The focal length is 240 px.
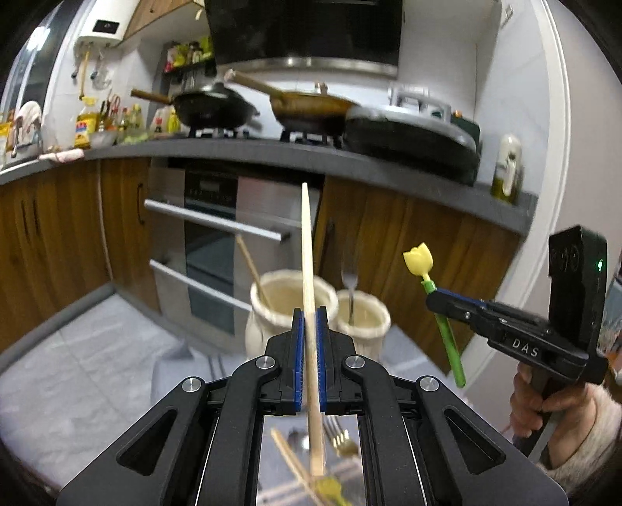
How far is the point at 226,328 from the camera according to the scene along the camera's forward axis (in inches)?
28.32

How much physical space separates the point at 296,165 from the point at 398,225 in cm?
22.8

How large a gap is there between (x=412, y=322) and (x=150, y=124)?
1699mm

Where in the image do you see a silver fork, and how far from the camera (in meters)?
(349, 287), 0.306 meters

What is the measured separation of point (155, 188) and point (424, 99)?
0.776 meters

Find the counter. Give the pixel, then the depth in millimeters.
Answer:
[311,156], 421 millimeters

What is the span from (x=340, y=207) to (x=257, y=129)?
815 millimetres

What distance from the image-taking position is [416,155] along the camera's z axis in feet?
1.171

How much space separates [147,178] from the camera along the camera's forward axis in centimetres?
61.7

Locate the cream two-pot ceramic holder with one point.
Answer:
(279, 299)

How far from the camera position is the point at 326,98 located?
1.815 feet

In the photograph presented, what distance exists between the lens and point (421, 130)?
12.52 inches

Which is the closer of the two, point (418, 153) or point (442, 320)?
point (442, 320)

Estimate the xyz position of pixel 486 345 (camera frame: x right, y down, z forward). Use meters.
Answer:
(0.368, 0.186, 0.379)

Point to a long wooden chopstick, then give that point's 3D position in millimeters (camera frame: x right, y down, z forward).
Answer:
(307, 248), at (-2, -5, 151)

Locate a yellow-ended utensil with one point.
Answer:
(329, 486)

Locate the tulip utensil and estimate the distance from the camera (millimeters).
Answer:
[418, 257], 191 millimeters

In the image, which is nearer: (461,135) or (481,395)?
(461,135)

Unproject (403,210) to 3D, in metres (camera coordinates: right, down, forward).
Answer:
(0.177, -0.089, 0.430)

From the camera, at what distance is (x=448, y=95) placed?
69.5cm

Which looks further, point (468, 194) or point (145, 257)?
point (145, 257)

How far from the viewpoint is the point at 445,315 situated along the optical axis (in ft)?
0.541

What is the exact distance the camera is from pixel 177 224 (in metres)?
0.631
